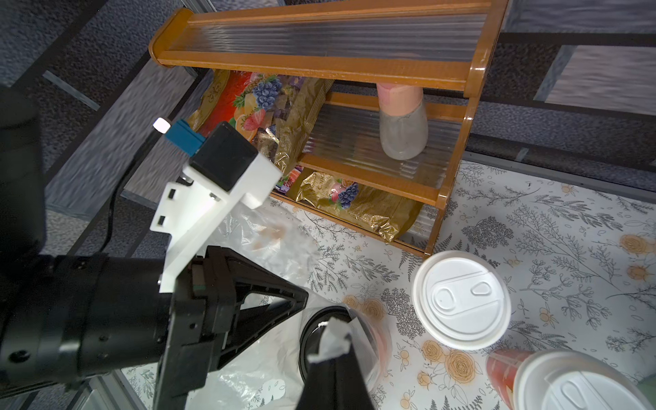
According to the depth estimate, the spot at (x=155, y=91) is 47.5 centimeters from the camera.
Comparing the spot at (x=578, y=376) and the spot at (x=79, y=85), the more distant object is the spot at (x=79, y=85).
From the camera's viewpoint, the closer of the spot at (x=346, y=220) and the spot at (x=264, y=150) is the spot at (x=264, y=150).
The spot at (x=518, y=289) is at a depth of 35.8 centimeters.
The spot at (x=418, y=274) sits 25.4 centimeters from the camera.
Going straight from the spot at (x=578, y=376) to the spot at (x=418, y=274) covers 13.4 centimeters.
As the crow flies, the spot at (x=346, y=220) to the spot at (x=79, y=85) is 50.7 centimeters.
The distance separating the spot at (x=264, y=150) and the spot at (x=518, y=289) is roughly 44.9 centimeters.
